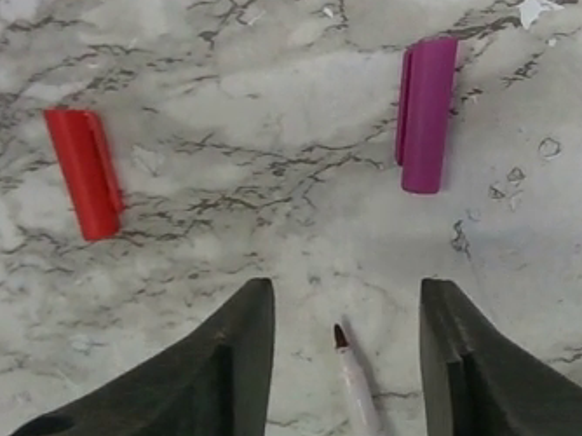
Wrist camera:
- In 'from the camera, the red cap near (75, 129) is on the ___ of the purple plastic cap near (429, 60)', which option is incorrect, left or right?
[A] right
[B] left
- A
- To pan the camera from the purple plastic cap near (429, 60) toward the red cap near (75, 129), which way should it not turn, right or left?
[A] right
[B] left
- A
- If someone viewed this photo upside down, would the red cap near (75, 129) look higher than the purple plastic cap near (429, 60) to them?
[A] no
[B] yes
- B
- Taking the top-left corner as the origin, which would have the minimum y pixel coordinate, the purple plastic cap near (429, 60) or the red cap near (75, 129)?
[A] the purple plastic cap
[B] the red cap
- A
